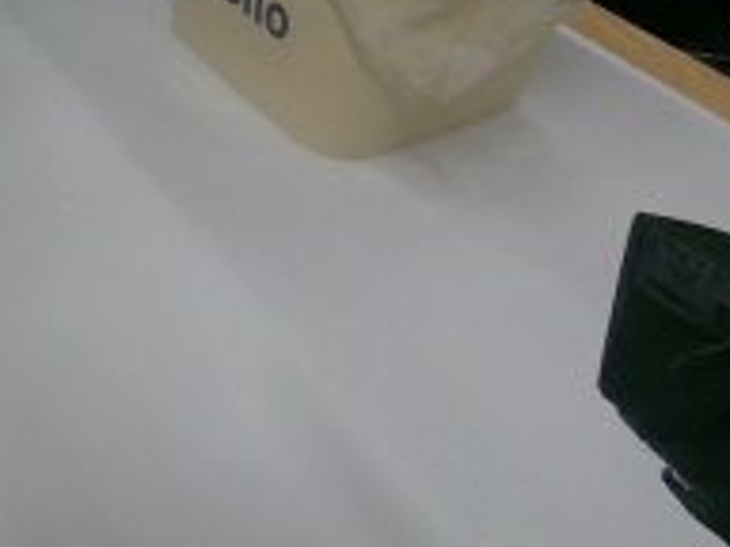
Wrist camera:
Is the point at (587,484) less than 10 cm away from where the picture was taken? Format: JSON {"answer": false}
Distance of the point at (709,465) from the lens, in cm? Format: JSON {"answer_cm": 9.0}
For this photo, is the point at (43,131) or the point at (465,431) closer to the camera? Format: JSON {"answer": "point at (465,431)"}
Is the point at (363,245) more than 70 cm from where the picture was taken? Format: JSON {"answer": false}
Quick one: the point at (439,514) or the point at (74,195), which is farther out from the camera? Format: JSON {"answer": "point at (74,195)"}
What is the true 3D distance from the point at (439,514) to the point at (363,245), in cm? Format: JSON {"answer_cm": 11.1}
